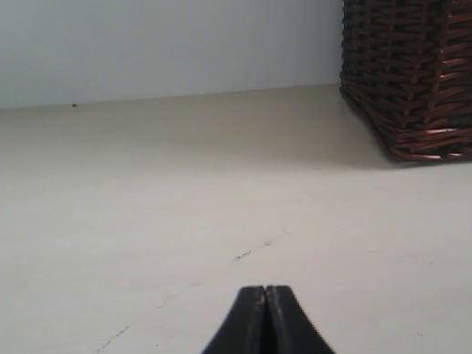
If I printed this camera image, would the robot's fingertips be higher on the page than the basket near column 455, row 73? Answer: no
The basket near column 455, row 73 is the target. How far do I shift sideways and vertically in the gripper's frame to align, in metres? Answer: right: 0.176 metres, up: 0.034 metres
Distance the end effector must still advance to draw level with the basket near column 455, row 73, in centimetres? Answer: roughly 32.9 centimetres
